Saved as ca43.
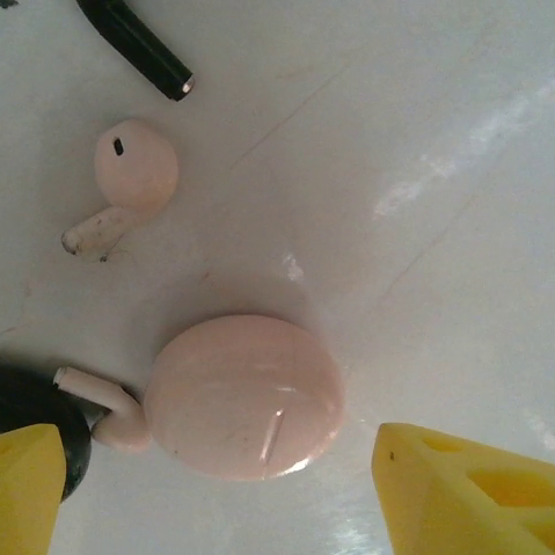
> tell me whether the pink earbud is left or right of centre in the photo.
Left.
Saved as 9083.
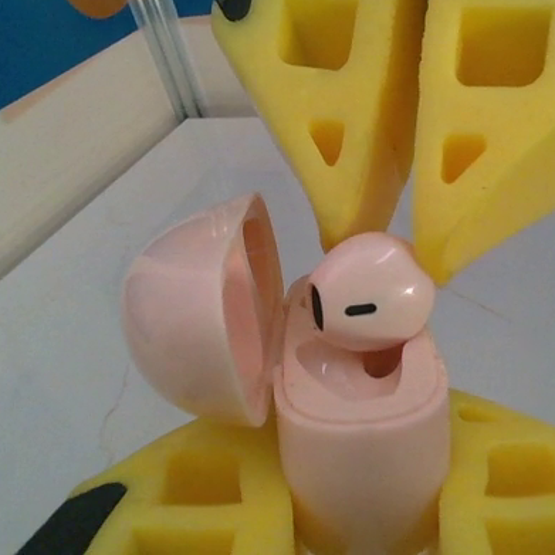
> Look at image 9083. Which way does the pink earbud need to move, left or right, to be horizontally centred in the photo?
Left.
